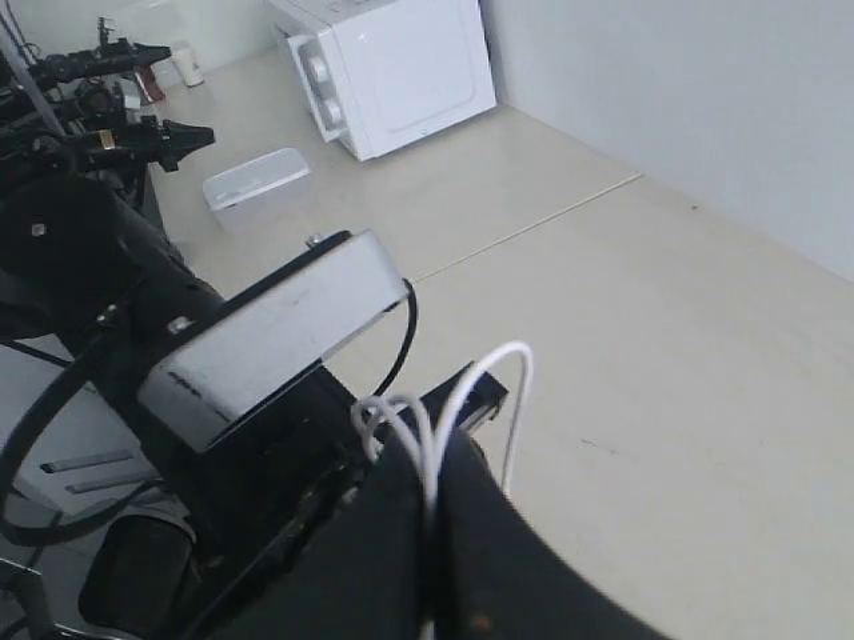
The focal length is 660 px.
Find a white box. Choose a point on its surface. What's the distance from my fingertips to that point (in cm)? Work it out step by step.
Where the fingertips would meet: pixel (421, 469), depth ≈ 12.0 cm
White box: pixel (254, 192), depth ≈ 114.4 cm
Forward = object depth − fingertip depth = 114.4 − 12.0 = 102.4 cm
Right of the fingertips ≈ -29.5 cm
Down from the fingertips ≈ -20.8 cm
Distance = √(forward² + right² + down²) = √(102.4² + (-29.5)² + (-20.8)²) = 108.6 cm
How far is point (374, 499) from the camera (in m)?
0.09
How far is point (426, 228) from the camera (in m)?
1.02
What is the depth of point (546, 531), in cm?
59.2
